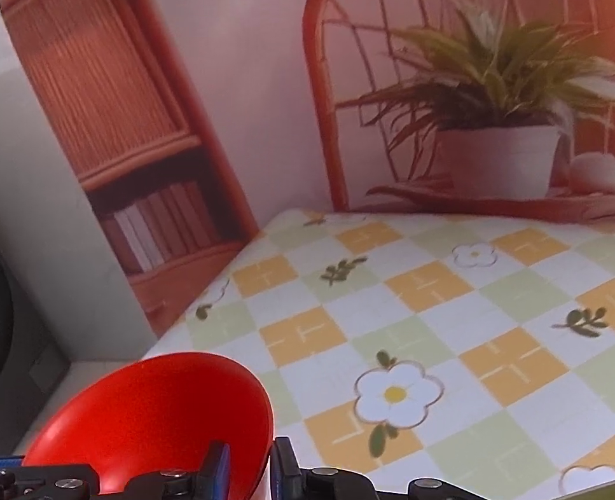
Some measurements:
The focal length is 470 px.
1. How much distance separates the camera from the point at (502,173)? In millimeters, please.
513
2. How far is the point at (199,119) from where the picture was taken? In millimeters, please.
557
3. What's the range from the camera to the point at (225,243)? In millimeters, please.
664
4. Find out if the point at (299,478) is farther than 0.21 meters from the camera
no
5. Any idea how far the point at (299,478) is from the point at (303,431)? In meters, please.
0.193
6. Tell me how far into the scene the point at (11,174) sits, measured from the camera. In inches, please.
39.5
